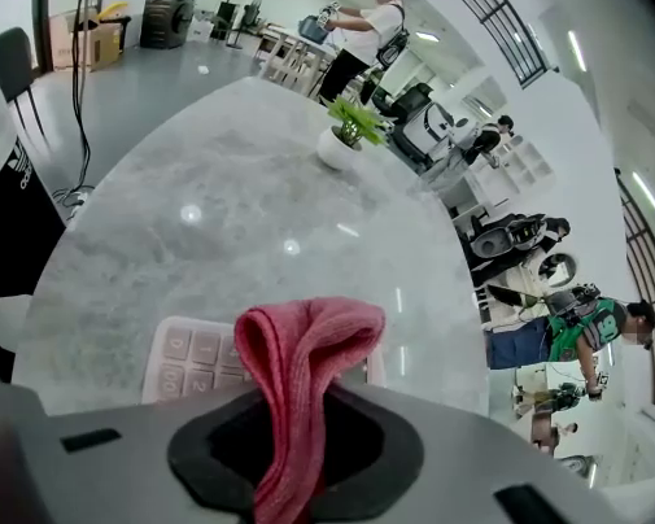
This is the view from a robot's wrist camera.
Query: Compute the depth of the marble table at pixel <213, 215> in camera coordinates.
Result: Close to 14.6 centimetres.
Query: Can you tell how far the white calculator at pixel <188, 357> is from the camera?
Result: The camera is 8.5 centimetres from the white calculator at pixel <188, 357>.
Query: How far into the scene is the plant at pixel <346, 130>, counting from the camera?
Result: It's 23.7 centimetres away.
Query: Please tell me the depth of the spot at <393, 132> as seen from the camera.
Result: The camera is 305.2 centimetres from the spot at <393, 132>.
Query: How far away from the viewer does the spot at <449, 245> sit?
Result: Somewhere near 44.6 centimetres.
Query: The spot at <161, 157> further away than the spot at <182, 345>? Reply YES or NO.
Result: YES
Query: Using depth, how far is the white calculator at pixel <188, 357> from the marble table at pixel <213, 215>?
Result: My estimate is 11.3 centimetres.
Query: the spot at <415, 394> or the spot at <238, 270> nearer to camera
Result: The closer one is the spot at <238, 270>.
